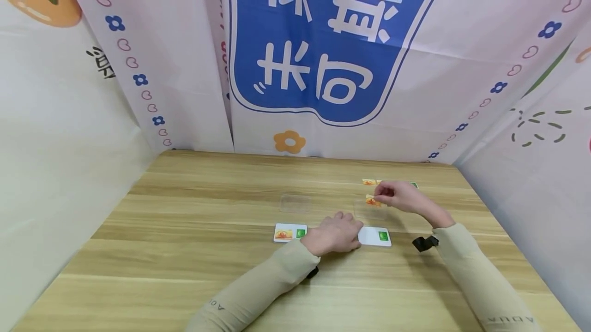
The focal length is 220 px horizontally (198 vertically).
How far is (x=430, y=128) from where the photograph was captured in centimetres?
65.5

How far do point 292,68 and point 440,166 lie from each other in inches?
24.30

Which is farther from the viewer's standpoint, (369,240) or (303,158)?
(303,158)

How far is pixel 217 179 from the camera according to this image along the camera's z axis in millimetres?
633

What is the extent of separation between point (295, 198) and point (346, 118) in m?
0.284

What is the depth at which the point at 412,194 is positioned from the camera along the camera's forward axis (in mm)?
442

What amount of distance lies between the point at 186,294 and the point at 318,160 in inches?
20.21

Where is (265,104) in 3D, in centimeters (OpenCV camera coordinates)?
(-10.0, -18.9, 60.4)

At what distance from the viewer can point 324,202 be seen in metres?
0.608

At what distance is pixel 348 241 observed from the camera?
45.1 cm

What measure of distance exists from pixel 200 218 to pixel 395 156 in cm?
63.6

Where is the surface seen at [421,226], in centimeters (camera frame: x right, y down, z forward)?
(30.5, 17.1, 57.0)

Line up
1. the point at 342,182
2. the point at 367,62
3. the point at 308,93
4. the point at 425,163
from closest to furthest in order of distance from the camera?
the point at 367,62 < the point at 308,93 < the point at 342,182 < the point at 425,163

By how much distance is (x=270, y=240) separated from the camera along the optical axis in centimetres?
51.8

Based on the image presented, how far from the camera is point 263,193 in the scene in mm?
613

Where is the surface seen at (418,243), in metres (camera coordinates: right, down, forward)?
(0.244, 0.179, 0.466)

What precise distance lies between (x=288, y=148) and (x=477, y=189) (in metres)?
0.642

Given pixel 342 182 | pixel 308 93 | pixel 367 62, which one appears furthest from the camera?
pixel 342 182

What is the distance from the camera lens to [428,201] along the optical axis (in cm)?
43.3

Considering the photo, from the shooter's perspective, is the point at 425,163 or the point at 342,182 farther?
the point at 425,163

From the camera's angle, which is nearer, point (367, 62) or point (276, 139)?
point (367, 62)

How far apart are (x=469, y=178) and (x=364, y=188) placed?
0.397m

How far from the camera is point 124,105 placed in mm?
552
